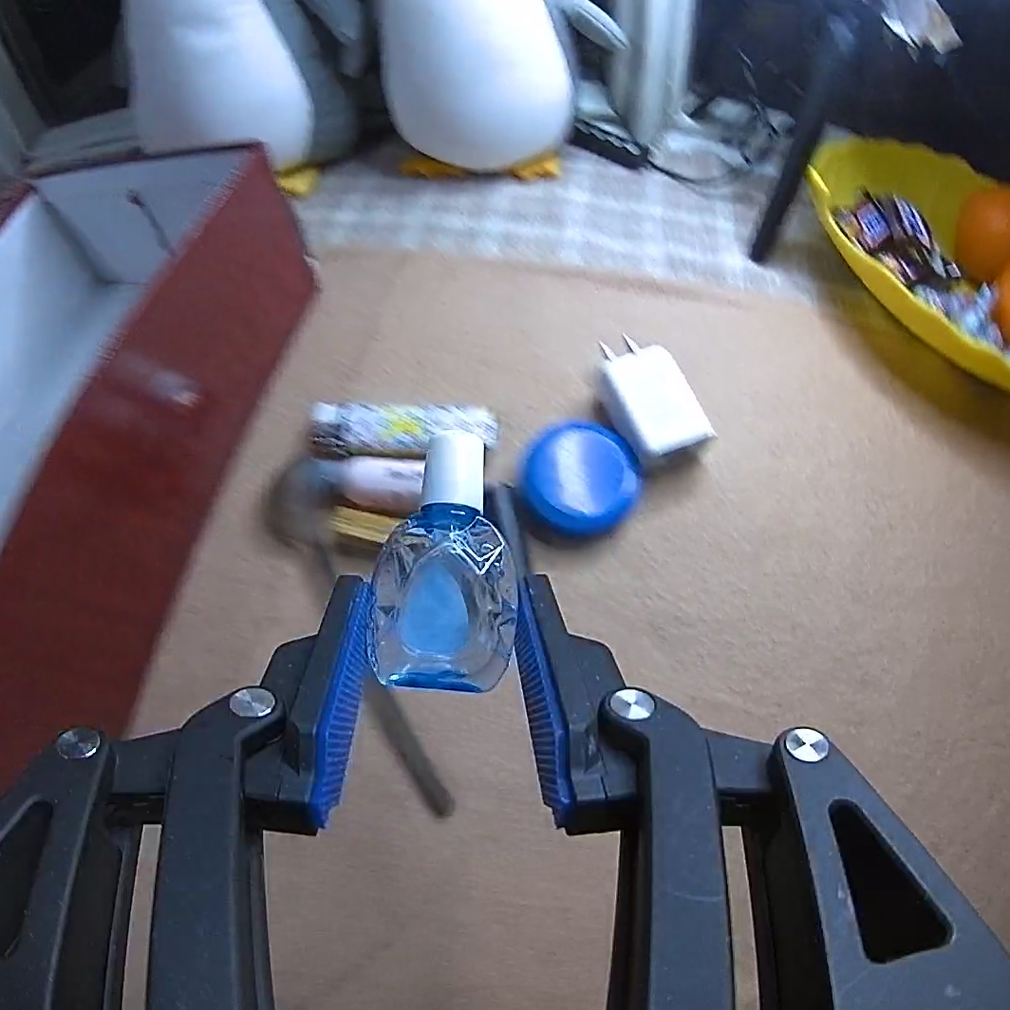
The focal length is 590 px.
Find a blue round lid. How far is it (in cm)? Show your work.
Position in the image: (582, 482)
Edges: (537, 436), (620, 519)
Size in pixels = sqrt((620 - 537)^2 + (519 - 436)^2) = 117 px
True size ≈ 4.9 cm
Distance = focal length * true size / size in pixels = 590 * 4.9 / 117 = 24.7 cm
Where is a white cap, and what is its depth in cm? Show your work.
Position in the image: (456, 456)
Edges: (451, 503), (458, 431)
Size in pixels = sqrt((458 - 451)^2 + (503 - 431)^2) = 72 px
True size ≈ 1.6 cm
Distance = focal length * true size / size in pixels = 590 * 1.6 / 72 = 13.1 cm
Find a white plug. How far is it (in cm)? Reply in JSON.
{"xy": [651, 404], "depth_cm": 23.3}
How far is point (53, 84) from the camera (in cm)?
47.1
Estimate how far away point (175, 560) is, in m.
0.231
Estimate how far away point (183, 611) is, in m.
0.232
